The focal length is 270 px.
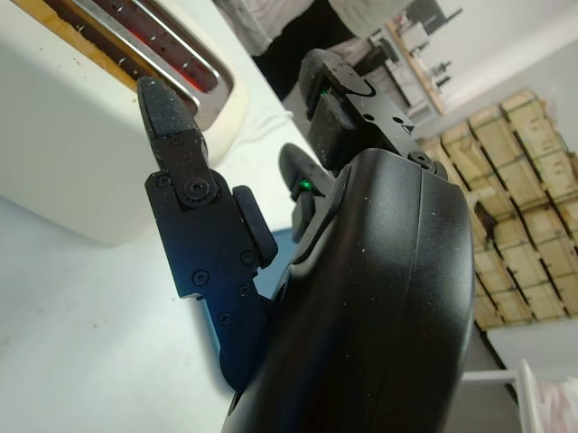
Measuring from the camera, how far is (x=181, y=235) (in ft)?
0.241

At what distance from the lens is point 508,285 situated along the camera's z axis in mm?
2768

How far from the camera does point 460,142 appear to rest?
2605 mm

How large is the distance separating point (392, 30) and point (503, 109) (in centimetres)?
122.6

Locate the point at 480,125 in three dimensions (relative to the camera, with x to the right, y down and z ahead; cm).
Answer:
(183.3, -80.7, 249.8)

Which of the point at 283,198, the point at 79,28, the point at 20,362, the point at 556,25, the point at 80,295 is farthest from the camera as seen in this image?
the point at 556,25

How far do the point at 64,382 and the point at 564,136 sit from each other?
349.6cm

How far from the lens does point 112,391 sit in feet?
0.699

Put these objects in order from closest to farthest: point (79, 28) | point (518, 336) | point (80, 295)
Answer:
point (79, 28) < point (80, 295) < point (518, 336)

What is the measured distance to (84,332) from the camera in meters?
0.217

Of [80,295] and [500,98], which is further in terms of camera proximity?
[500,98]

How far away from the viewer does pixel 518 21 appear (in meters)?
2.373

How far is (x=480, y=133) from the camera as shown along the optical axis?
8.236 feet

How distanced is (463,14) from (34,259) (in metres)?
3.593

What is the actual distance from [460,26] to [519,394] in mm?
3066

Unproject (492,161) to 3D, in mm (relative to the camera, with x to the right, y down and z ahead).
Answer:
(1976, -480, 2531)

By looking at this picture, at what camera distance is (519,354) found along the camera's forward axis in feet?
9.573

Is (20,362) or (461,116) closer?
(20,362)

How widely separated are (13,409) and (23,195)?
149mm

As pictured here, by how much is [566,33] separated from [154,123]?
360.8cm

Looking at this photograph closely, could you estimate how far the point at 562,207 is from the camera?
232.3cm

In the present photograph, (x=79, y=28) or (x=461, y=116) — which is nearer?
(x=79, y=28)

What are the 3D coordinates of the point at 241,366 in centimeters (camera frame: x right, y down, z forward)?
(-0.9, 3.6, 6.4)
